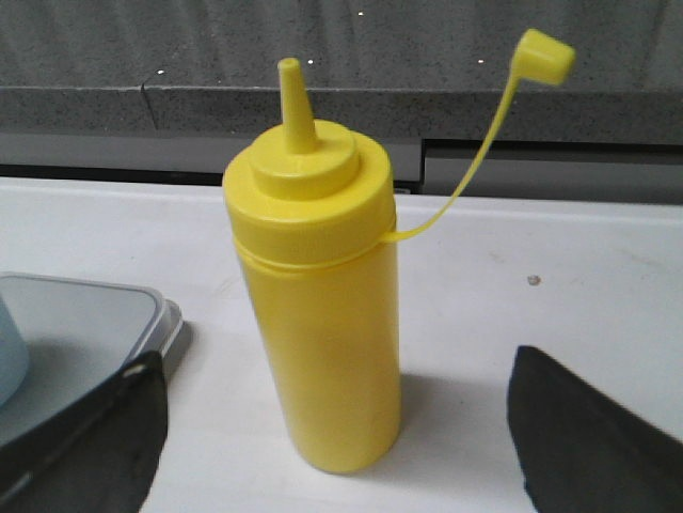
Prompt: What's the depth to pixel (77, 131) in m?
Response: 0.468

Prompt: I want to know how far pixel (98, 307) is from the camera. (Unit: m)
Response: 0.327

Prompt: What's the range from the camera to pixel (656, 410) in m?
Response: 0.280

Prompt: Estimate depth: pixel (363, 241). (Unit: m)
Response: 0.174

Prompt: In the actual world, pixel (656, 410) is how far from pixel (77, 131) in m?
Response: 0.479

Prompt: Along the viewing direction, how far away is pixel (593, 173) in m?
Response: 0.413

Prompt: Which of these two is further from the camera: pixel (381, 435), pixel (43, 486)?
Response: pixel (381, 435)

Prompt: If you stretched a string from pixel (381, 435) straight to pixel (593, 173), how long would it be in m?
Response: 0.278

